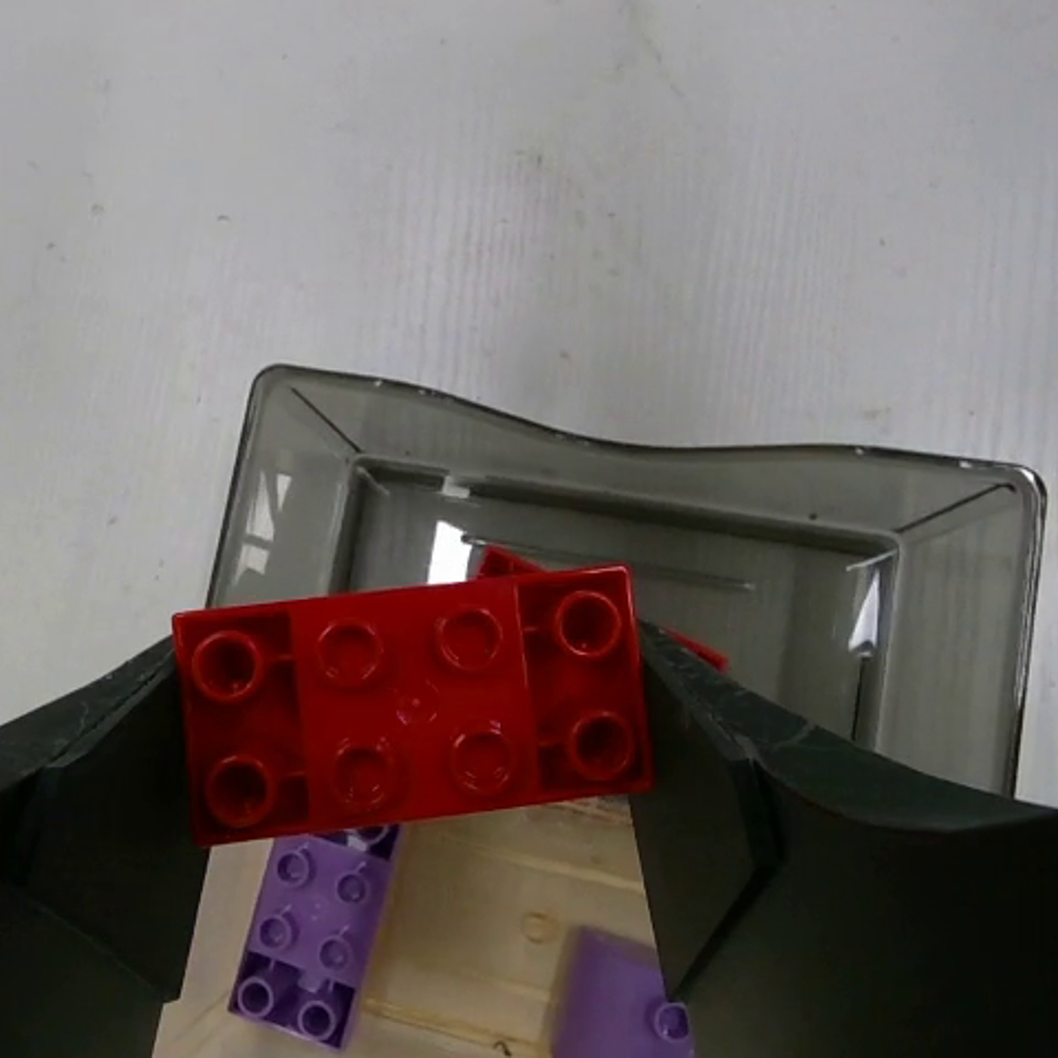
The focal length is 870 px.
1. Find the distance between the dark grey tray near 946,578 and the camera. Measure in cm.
~19.8 cm
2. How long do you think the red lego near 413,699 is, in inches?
~2.5 in
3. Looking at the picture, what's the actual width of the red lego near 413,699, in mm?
~32 mm
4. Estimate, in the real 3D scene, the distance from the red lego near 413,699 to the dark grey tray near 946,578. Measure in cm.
~14.4 cm
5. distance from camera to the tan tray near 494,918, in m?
~0.225 m
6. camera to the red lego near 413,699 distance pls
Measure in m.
~0.117 m
